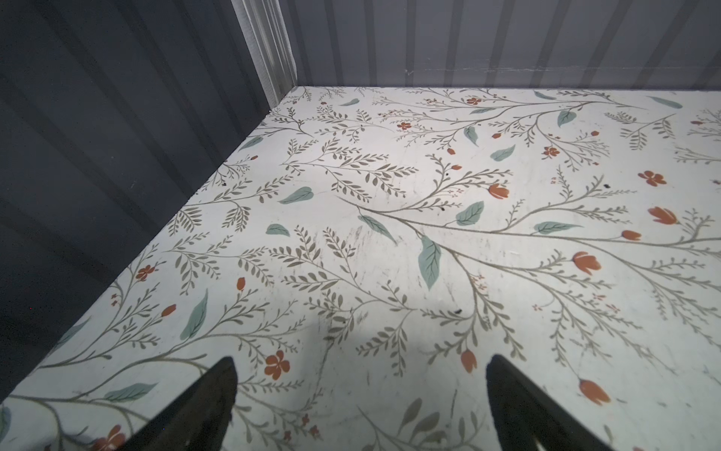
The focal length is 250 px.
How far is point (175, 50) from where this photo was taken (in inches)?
10.67

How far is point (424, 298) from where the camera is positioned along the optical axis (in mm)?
162

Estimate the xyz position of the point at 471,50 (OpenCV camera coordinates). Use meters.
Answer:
(0.147, -0.218, 0.335)

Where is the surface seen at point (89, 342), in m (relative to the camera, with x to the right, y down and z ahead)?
(-0.182, 0.073, 0.169)

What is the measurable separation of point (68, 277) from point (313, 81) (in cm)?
37.9

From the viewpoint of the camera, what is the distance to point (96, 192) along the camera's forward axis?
22.1 centimetres

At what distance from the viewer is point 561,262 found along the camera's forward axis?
166mm

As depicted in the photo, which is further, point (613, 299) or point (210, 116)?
point (210, 116)

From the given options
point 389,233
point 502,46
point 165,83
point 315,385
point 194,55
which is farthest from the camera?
point 502,46

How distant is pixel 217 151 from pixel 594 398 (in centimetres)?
40.6

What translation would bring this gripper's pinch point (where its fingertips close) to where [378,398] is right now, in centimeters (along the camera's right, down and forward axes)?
(1.0, 3.3, 3.8)

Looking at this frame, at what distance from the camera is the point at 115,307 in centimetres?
18.3

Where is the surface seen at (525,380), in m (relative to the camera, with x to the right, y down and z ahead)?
(0.052, 0.046, 0.080)

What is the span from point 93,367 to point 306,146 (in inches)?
9.23

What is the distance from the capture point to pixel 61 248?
203 millimetres

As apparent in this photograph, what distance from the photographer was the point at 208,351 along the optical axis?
157 mm

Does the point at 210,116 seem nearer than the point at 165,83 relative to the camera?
No

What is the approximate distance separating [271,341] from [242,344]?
1.9 cm

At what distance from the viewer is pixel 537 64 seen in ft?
1.073

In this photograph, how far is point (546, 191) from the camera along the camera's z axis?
204mm

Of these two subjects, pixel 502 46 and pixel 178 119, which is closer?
pixel 178 119

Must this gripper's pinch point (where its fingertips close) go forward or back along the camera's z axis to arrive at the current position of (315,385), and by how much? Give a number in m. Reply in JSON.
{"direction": "forward", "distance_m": 0.045}

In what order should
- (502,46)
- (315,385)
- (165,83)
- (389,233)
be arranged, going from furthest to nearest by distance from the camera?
(502,46), (165,83), (389,233), (315,385)

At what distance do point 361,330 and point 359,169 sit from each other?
146 mm

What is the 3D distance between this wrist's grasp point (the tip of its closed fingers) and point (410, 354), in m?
0.059

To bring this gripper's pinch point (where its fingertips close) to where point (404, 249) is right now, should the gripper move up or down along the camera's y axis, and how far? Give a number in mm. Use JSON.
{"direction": "up", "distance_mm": 35}

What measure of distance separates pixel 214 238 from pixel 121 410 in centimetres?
11.4
